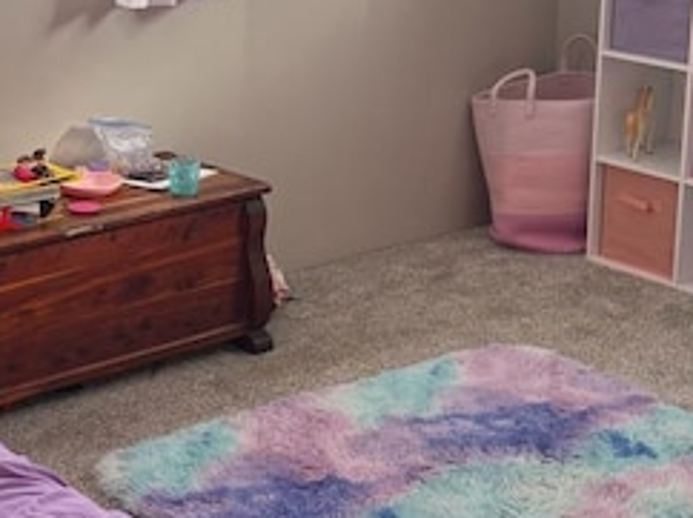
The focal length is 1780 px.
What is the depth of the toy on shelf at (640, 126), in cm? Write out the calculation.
Endpoints: (641, 84), (635, 159)
Actual size ≈ 22.0 cm
Size in the image = sqrt((641 - 635)^2 + (159 - 84)^2) = 75 px
Distance from the camera = focal length * actual size / size in the image = 1780 * 22.0 / 75 = 522.1 cm
